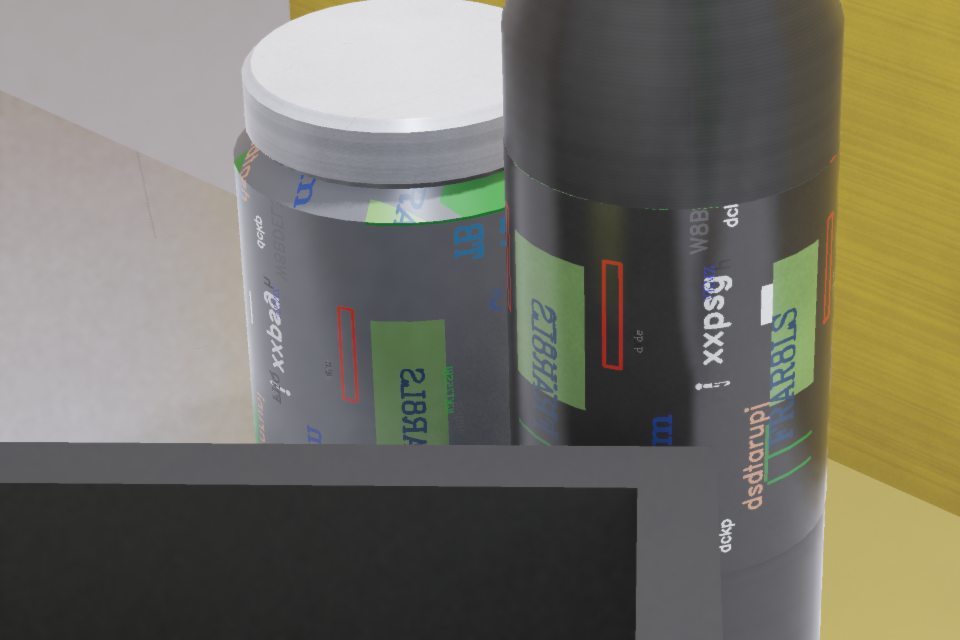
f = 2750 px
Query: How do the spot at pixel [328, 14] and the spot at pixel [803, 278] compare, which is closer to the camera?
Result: spot at pixel [803, 278]
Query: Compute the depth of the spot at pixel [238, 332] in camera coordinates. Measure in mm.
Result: 672
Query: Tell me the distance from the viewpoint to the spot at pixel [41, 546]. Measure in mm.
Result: 477
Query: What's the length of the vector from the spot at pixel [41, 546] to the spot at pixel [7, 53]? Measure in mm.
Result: 2621
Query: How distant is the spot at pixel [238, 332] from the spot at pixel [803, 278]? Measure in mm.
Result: 221
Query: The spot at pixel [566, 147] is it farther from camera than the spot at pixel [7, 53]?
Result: no
